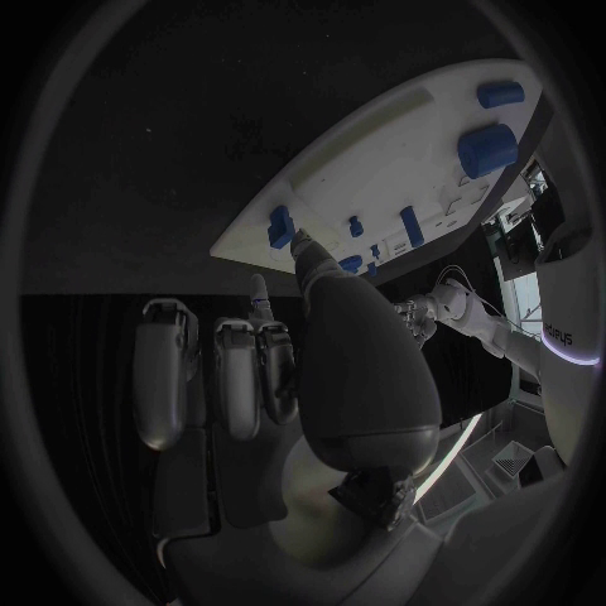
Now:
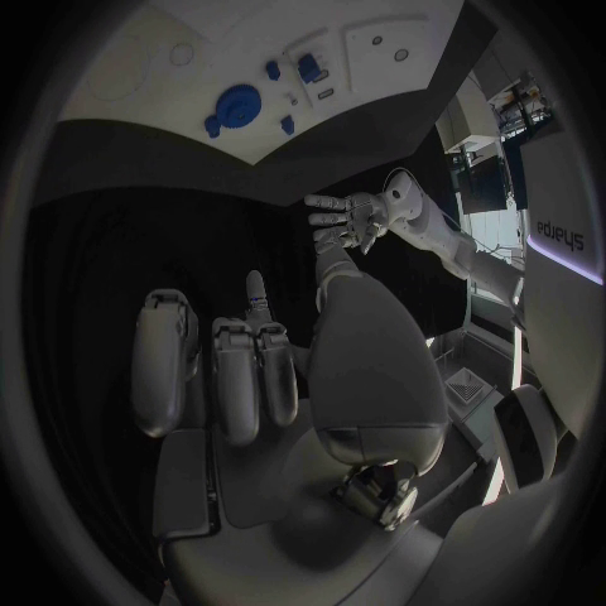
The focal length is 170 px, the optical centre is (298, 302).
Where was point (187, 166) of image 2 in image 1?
[297, 288]
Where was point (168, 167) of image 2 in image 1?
[286, 288]
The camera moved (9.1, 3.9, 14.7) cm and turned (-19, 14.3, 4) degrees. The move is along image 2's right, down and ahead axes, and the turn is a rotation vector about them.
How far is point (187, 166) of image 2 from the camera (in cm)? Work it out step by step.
In image 1: (297, 288)
Lens distortion: too large to triangulate
Depth ≈ 22.9 cm
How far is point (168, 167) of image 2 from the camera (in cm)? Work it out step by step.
In image 1: (286, 288)
Lens distortion: too large to triangulate
Depth ≈ 20.2 cm
